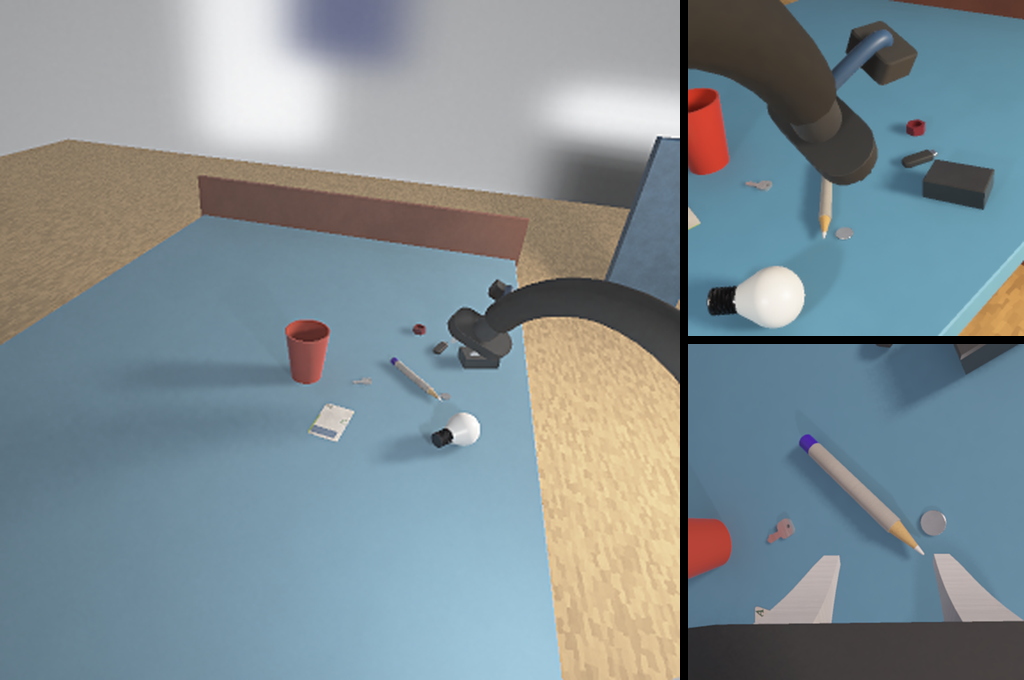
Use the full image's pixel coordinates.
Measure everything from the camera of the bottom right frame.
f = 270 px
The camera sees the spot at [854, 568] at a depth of 24.3 cm.
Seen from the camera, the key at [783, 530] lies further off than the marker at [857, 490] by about 5.9 cm.
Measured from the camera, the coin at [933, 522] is 20.1 cm away.
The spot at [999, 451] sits 17.6 cm from the camera.
